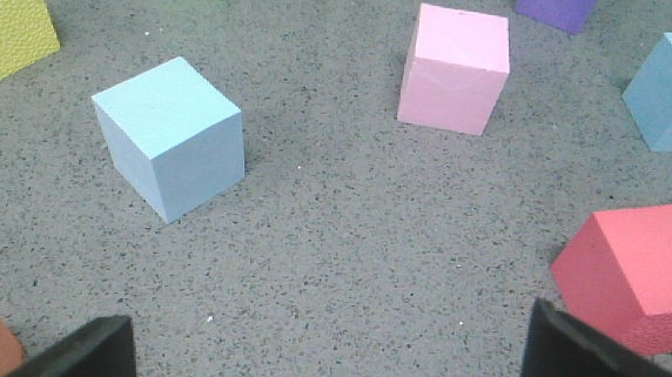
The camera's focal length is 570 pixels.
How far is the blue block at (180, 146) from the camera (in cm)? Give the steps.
Actual span ≈ 8.3 cm
Edge pixels: (147, 72), (205, 200)
Apparent span = √((205 − 147)² + (200 − 72)²) = 141 px
Depth = focal length × actual span / apparent span = 570 × 8.3 / 141 = 33.6 cm
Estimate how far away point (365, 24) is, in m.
0.48
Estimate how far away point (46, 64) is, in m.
0.42
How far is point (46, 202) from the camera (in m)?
0.35
